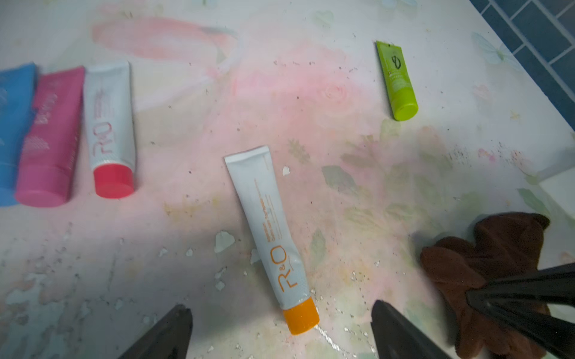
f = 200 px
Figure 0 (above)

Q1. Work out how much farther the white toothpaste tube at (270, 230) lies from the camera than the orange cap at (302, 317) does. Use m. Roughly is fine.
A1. 0.04 metres

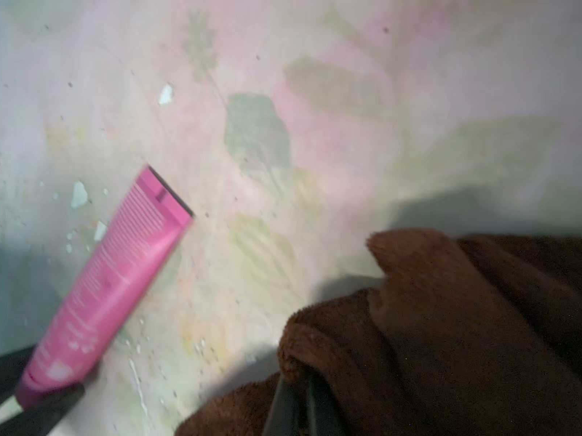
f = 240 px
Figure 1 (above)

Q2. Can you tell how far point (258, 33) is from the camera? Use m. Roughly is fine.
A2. 0.12 metres

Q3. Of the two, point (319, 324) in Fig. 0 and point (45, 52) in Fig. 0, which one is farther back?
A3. point (45, 52) in Fig. 0

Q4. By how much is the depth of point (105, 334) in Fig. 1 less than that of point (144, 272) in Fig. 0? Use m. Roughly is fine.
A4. 0.03 metres

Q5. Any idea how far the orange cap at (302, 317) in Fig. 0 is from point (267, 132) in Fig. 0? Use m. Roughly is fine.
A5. 0.18 metres

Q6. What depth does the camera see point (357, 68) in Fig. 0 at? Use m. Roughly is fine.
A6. 0.31 metres

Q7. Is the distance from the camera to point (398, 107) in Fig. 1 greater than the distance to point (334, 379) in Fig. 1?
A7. yes

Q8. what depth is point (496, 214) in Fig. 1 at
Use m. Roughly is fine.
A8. 0.08 metres

